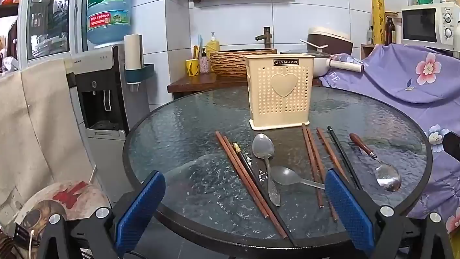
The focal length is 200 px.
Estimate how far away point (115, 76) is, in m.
0.75
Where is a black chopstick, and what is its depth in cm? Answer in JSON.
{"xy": [255, 179], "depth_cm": 26.9}
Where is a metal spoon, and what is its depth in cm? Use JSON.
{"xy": [262, 144], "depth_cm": 33.1}
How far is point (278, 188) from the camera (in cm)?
25.2
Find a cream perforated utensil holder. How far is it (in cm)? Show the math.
Position in the image: (279, 80)
Edge pixels: (279, 54), (281, 127)
Apparent size = √((281 - 279)² + (127 - 54)²) = 73 px
Real size ≈ 15.6 cm
Depth = focal length × real size / apparent size = 200 × 15.6 / 73 = 42.7 cm
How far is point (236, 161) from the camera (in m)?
0.31
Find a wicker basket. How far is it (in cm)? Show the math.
Position in the image: (226, 62)
Edge pixels: (243, 49), (243, 77)
Apparent size = 77 - 49 = 28 px
Real size ≈ 14.1 cm
Depth = focal length × real size / apparent size = 200 × 14.1 / 28 = 100.7 cm
